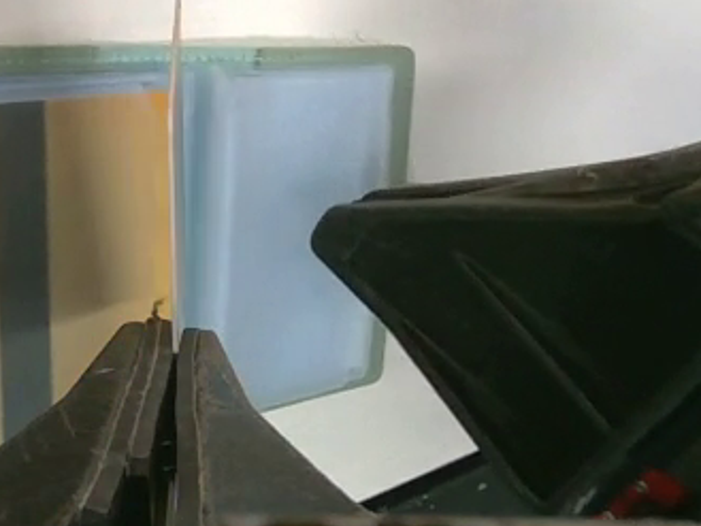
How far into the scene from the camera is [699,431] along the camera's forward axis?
17.5cm

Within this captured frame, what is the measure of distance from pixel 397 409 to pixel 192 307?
106mm

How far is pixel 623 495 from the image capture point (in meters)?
0.185

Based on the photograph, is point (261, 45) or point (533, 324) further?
point (261, 45)

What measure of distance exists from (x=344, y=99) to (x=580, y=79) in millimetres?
113

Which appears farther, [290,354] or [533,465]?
[290,354]

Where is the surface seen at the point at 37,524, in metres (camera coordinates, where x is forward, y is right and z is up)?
(0.068, -0.024, -0.020)

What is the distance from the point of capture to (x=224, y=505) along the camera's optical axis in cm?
7.6

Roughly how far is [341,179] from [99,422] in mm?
175

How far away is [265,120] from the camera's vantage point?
0.241 m

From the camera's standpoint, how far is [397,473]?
0.330m

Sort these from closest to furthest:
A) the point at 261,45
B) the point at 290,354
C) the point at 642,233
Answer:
the point at 642,233
the point at 261,45
the point at 290,354

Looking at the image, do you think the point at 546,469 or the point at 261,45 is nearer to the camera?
the point at 546,469

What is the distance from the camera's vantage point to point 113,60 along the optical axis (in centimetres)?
20.8

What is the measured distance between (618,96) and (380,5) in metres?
0.131

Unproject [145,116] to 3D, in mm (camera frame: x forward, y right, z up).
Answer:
(215, -49, 35)

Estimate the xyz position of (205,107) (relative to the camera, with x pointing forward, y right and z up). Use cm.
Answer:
(22.9, -3.7, 3.9)

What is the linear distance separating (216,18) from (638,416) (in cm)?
13.1

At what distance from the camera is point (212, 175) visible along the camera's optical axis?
0.765ft

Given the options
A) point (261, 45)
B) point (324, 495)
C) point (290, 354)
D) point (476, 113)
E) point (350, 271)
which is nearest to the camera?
point (324, 495)

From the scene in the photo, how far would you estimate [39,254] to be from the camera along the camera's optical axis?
8.03 inches

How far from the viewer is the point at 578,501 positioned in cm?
18.5

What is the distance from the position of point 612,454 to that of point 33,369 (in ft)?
0.415
